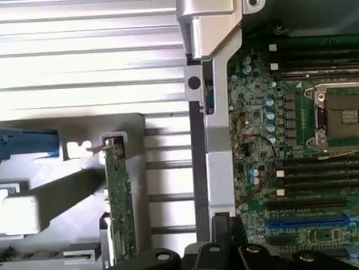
(1) How far does the point at (345,93) lie from the point of view of this shot in centimetres?
Solution: Roughly 33.8 cm.
(2) Pick the nearer of the point at (169,11) and the point at (200,11).
Solution: The nearer one is the point at (200,11).
(3) Which has more distance from the camera: the point at (152,159) or the gray rack at (76,188)?
Solution: That would be the point at (152,159).
